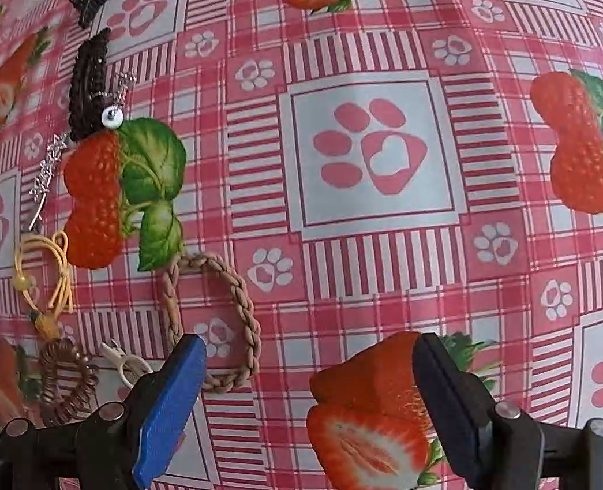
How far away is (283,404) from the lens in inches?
5.74

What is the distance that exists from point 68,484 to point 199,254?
7.86 inches

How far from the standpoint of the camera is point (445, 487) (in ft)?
0.43

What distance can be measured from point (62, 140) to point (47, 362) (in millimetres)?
131

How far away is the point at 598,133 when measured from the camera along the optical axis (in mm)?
130

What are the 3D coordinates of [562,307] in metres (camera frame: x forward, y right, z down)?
(0.128, 0.119, 0.028)

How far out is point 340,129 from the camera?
0.15 metres

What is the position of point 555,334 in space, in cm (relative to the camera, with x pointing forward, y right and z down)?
(12.7, 11.5, 4.0)

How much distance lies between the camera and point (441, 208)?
5.54 inches

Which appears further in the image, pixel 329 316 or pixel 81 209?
pixel 81 209

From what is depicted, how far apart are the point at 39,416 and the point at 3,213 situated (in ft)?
0.46

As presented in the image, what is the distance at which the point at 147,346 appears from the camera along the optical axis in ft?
0.52

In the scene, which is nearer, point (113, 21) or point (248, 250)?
point (248, 250)

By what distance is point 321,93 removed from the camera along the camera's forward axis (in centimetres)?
15.2

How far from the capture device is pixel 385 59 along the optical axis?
14.9 cm

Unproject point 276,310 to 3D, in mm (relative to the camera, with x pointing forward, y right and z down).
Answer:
(149, -11, 28)

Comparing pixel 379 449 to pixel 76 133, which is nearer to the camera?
pixel 379 449

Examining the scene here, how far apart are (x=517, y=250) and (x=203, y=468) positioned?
0.18 meters

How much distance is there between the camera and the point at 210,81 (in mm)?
162

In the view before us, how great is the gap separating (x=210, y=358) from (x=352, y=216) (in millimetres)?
89

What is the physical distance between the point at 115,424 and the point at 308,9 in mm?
194
